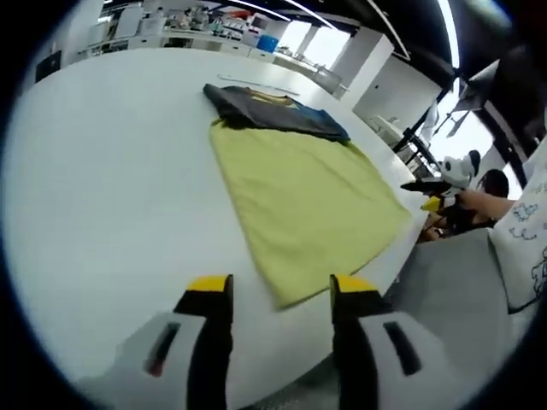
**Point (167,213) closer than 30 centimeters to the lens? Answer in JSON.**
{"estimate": true}

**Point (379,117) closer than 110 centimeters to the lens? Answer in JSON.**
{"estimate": false}

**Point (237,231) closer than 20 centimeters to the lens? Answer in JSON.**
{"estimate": true}

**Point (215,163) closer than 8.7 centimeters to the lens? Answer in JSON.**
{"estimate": false}

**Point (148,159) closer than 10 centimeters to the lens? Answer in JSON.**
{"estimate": false}

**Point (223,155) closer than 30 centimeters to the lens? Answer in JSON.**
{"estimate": true}

